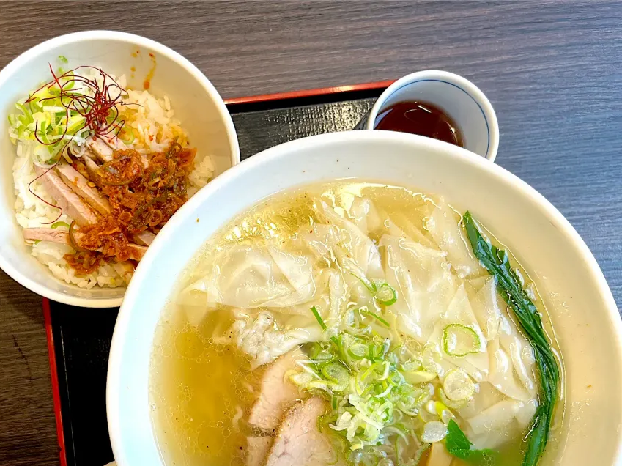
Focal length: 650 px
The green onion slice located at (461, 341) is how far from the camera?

around 27.8 centimetres

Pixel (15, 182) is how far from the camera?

around 33.0 centimetres

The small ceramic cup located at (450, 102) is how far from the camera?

around 32.1 centimetres

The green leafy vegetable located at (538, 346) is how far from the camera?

around 27.6 centimetres

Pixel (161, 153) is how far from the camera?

around 33.1 centimetres

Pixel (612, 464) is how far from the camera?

around 24.7 centimetres

